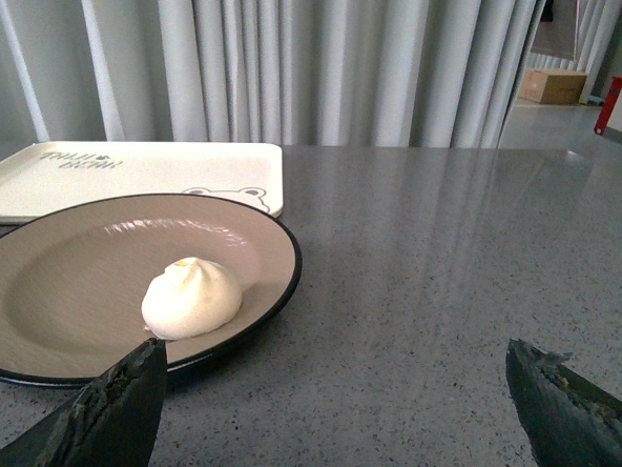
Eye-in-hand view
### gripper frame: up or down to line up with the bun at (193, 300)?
down

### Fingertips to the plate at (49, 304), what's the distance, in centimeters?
~25.1 centimeters

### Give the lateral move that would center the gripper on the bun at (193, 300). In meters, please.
0.063 meters left

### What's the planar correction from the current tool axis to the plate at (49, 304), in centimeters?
17.4 centimeters left; 9.9 centimeters down

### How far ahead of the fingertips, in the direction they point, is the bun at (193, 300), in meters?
~0.111 meters

